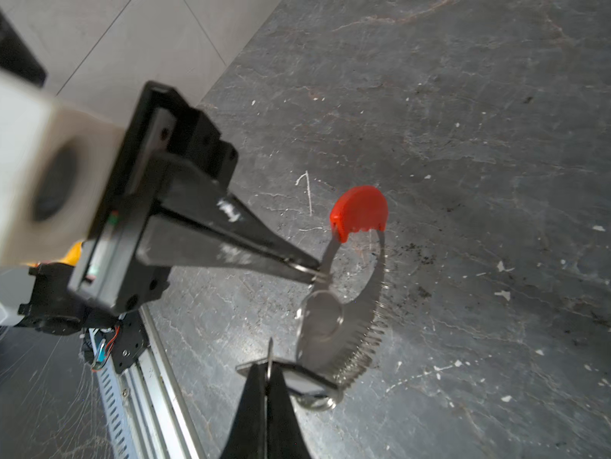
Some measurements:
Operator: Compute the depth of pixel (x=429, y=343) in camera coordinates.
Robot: 26.8 cm.
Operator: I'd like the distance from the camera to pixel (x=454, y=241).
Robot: 29.1 cm.
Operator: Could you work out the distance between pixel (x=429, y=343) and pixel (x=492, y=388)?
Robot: 5.2 cm.
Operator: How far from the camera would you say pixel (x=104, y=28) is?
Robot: 43.5 cm.
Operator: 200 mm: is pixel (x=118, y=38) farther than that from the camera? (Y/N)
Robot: Y.
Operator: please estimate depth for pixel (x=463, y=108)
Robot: 33.6 cm.
